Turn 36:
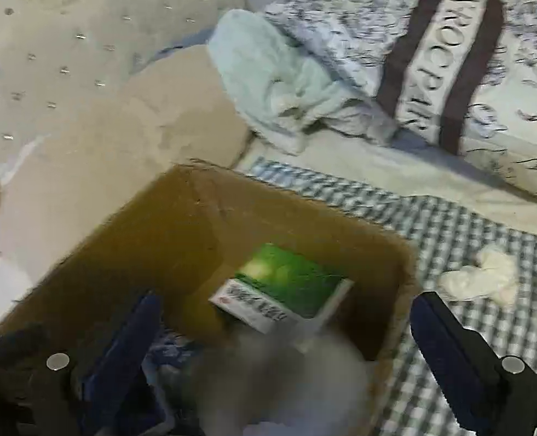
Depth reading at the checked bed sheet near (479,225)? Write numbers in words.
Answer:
thirty-seven centimetres
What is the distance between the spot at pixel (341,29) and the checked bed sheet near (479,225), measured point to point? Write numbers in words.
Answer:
thirty-four centimetres
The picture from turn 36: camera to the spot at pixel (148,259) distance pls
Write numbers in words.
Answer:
thirty centimetres
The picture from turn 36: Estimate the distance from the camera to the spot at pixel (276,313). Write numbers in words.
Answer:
twenty-five centimetres
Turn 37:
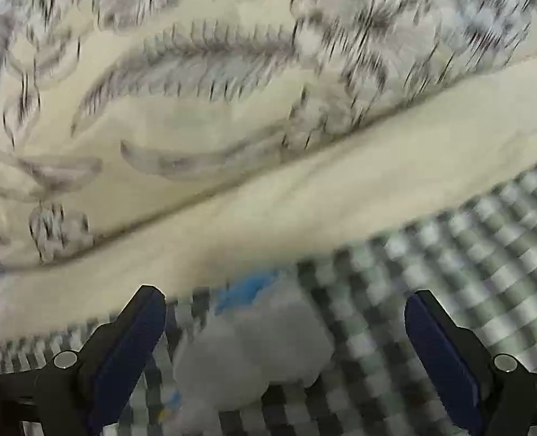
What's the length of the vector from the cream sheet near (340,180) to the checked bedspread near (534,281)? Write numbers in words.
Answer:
thirteen centimetres
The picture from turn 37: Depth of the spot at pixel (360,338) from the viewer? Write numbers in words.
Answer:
fourteen centimetres
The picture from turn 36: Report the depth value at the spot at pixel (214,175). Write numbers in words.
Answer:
twenty-nine centimetres
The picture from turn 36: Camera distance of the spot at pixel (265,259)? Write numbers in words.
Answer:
thirty centimetres
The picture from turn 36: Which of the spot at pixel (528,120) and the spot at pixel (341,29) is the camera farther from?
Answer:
the spot at pixel (341,29)
